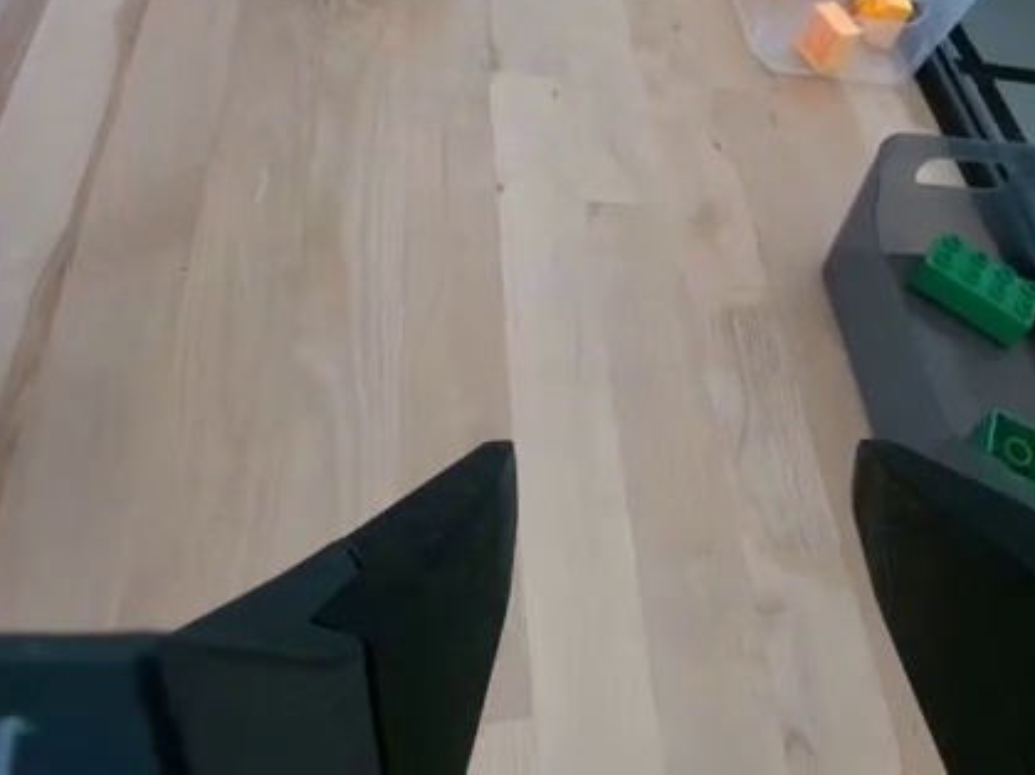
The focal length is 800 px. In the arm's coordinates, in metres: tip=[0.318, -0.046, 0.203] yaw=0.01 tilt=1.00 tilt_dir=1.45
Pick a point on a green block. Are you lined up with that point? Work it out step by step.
Green block: at (962, 280)
Where the gripper would land if lowered vertically: (512, 740)
Gap right in the image ≈ 0.216 m
Gap up in the image ≈ 0.218 m
Image right, in the arm's axes = (cos(yaw), sin(yaw)) = (cos(0.01), sin(0.01)) = (1.000, 0.010)
Image up, in the arm's axes = (-sin(yaw), cos(yaw)) = (-0.010, 1.000)
Move = gap right × image right + gap up × image up = 0.216 × (1.000, 0.010) + 0.218 × (-0.010, 1.000) = (0.214, 0.220) m
Goal = tip + move = (0.318, -0.046) + (0.214, 0.220) = (0.532, 0.174) m
Length of the move = √(0.214² + 0.220²) = 0.307 m
Lined up (within 0.02 m)? 0.307 ≥ 0.02, so no
